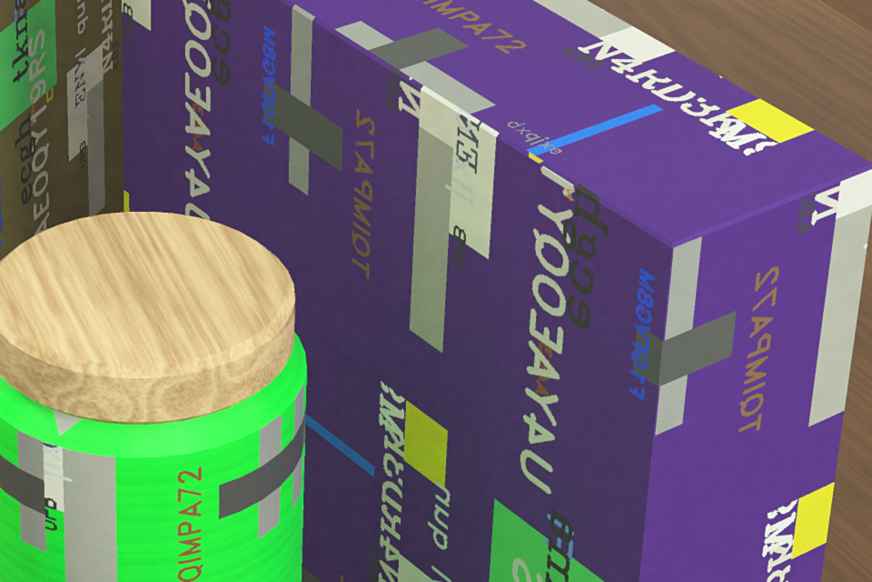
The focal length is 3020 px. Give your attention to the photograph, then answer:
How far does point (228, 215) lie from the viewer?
0.768m

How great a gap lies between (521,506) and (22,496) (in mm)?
121

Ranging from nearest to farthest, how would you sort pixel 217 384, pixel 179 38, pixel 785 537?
pixel 217 384, pixel 785 537, pixel 179 38

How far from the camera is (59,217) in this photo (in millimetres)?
920

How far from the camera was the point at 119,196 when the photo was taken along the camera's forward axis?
0.957m

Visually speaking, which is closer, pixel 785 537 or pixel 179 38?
pixel 785 537

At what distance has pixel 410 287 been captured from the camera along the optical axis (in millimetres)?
712

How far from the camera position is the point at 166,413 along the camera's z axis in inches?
24.91

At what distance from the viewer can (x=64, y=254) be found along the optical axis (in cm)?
66.4

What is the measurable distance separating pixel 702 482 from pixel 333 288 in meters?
0.115

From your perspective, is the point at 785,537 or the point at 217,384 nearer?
the point at 217,384

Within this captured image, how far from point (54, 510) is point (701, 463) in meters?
0.143

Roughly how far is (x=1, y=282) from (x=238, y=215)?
12.1cm

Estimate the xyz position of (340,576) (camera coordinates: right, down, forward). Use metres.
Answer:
(-0.025, 0.074, 0.779)

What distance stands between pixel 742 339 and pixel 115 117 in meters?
0.333

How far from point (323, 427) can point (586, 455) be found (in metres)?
0.107

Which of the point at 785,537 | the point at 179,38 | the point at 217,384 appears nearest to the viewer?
the point at 217,384

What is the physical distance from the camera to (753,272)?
0.650 metres

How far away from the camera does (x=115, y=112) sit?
3.081 ft

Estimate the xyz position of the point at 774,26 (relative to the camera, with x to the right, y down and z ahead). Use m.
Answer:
(0.123, -0.096, 1.095)

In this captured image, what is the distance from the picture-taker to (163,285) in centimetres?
65.5

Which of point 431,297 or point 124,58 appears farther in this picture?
point 124,58

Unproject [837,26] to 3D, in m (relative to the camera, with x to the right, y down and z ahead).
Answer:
(0.146, -0.096, 1.098)
